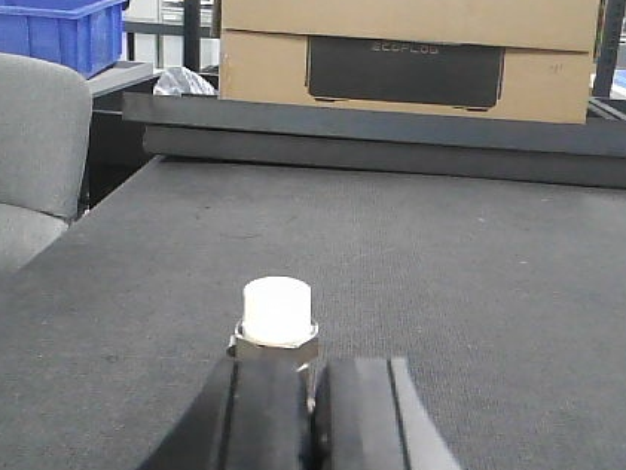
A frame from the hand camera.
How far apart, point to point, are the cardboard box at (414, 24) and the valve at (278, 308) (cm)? 56.4 centimetres.
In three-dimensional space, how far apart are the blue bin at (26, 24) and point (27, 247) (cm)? 49.5 centimetres.
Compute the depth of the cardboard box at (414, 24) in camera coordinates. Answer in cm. 85.4 centimetres.
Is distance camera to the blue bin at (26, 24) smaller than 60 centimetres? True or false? False.
